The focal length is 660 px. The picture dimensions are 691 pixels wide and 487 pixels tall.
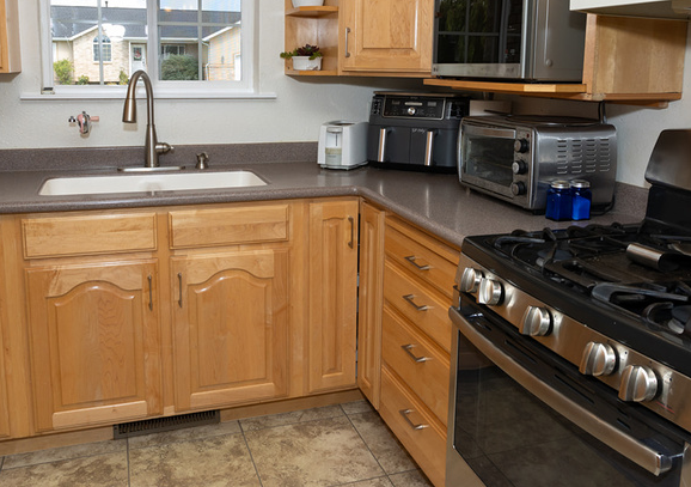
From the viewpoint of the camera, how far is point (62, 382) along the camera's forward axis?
2.23m

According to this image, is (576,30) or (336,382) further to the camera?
(336,382)

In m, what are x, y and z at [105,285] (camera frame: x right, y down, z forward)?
(-0.80, 0.14, 2.19)

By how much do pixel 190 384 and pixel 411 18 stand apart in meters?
1.57

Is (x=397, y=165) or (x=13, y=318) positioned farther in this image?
(x=397, y=165)

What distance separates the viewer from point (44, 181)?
2.39 m

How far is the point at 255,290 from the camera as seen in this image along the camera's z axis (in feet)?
7.79

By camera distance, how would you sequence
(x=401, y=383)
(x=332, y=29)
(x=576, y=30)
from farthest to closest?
(x=332, y=29) → (x=401, y=383) → (x=576, y=30)

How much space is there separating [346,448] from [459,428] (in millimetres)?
735

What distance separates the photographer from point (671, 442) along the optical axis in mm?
1138

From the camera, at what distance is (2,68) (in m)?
2.20

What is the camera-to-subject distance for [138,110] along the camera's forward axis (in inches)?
106

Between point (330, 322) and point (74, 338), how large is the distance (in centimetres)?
90

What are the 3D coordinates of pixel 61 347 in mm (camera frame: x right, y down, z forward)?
(-948, 342, 2196)

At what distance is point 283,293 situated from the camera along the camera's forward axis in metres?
2.42

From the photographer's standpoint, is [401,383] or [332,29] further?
[332,29]

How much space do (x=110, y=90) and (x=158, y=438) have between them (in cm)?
140

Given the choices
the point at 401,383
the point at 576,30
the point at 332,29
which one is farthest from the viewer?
the point at 332,29

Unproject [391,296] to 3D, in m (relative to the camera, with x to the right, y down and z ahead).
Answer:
(0.15, 0.17, 2.26)

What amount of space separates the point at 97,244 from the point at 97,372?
45cm

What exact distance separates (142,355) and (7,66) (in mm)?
1122

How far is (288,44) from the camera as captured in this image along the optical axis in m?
2.81

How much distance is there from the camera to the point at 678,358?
1.10 metres
